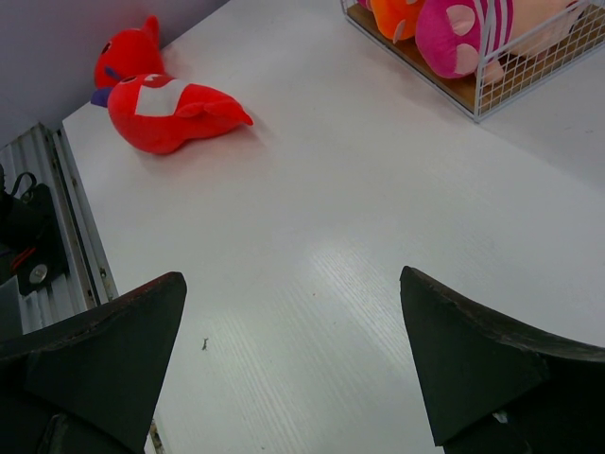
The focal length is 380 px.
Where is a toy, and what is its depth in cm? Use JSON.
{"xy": [130, 52], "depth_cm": 55.6}
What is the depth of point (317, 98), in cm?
50.5
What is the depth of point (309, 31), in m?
0.585
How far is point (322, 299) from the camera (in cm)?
36.4
